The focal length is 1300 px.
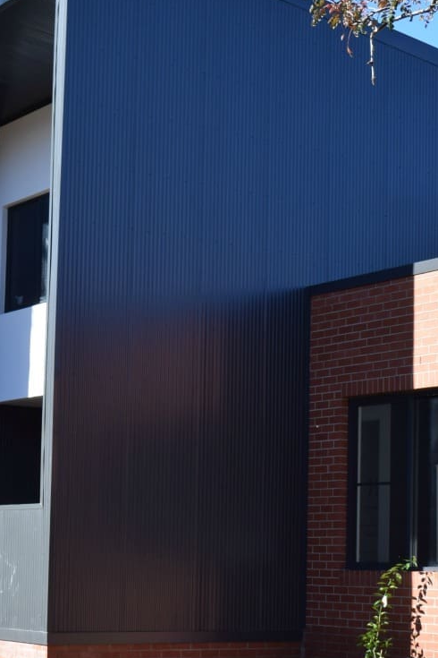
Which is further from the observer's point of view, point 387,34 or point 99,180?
point 387,34

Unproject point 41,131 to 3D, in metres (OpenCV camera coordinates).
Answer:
(-2.30, -2.54, 17.12)

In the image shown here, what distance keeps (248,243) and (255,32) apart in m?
2.43

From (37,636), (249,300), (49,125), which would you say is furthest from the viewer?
(49,125)

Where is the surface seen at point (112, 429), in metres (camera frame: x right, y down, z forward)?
(-1.07, 1.00, 12.97)

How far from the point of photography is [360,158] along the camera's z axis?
1588 centimetres

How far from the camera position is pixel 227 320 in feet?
46.4

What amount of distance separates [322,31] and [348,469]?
5316mm

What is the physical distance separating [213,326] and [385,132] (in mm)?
3893

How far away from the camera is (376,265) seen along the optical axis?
52.0ft

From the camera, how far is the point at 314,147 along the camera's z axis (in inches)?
606

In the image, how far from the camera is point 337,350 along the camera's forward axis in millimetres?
14365

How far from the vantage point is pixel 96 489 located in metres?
12.7

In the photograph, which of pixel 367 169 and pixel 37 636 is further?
pixel 367 169

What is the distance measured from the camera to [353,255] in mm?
15623

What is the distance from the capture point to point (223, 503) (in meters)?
13.7

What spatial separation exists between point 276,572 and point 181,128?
4.87m

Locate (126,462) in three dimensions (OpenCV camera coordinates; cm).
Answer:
(-93, 134, 1301)

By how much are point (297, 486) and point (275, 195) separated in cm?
327

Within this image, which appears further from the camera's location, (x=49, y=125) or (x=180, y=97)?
(x=49, y=125)

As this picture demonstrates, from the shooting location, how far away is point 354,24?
8.52 meters

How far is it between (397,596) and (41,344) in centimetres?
567

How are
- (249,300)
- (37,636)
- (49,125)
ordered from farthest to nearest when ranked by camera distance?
(49,125)
(249,300)
(37,636)
